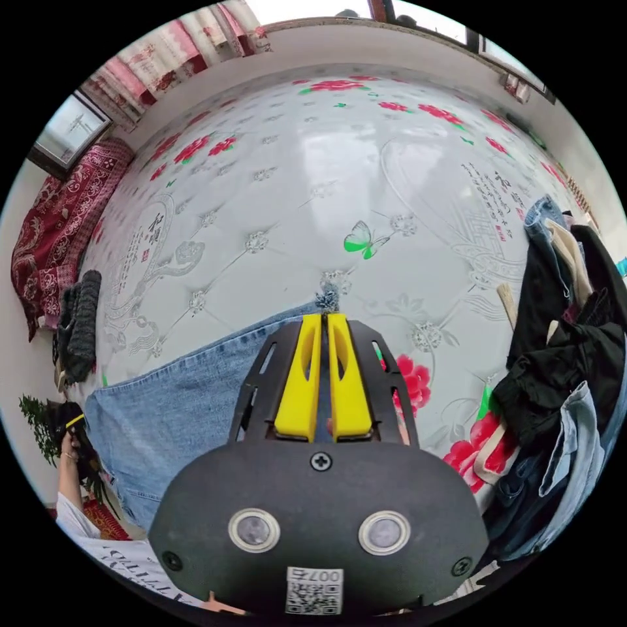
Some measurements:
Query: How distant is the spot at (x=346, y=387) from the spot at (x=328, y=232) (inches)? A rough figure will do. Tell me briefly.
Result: The 3D distance between the spot at (x=328, y=232) and the spot at (x=346, y=387) comes to 7 inches.
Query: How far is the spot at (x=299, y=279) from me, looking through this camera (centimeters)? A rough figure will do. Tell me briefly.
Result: The spot at (x=299, y=279) is at a depth of 19 centimeters.
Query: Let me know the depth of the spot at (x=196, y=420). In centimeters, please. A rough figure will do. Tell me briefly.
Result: The distance between the lens and the spot at (x=196, y=420) is 18 centimeters.
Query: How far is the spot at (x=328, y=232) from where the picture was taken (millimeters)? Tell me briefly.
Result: From where the picture was taken, the spot at (x=328, y=232) is about 194 millimeters away.
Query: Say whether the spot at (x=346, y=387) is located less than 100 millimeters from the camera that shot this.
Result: yes
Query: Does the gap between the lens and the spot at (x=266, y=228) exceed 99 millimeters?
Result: yes
